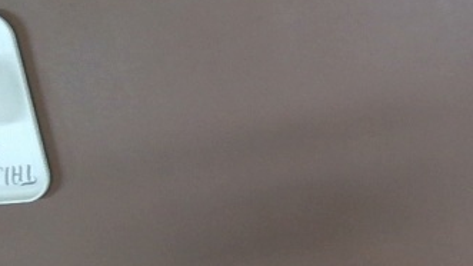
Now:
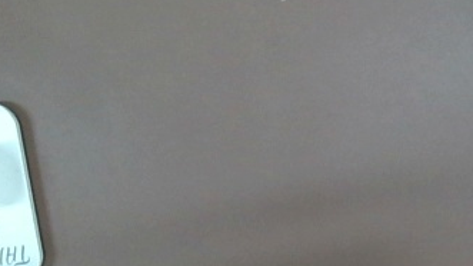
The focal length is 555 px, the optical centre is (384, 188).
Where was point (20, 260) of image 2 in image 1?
[27, 181]
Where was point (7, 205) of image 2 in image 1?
[9, 122]
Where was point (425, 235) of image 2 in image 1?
[449, 157]
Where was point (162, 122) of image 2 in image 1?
[168, 33]
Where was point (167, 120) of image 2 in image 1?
[174, 31]
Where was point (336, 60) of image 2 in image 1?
out of view
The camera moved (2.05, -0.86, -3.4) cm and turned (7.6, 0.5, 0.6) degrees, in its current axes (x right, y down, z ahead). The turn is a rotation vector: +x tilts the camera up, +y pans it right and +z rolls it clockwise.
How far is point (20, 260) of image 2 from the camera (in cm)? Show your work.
Match in image 1: (27, 181)
Lens distortion: too large to triangulate
Estimated depth ≈ 68.1 cm
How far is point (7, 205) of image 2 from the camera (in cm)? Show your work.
Match in image 1: (9, 122)
Lens distortion: too large to triangulate
Estimated depth ≈ 67.3 cm
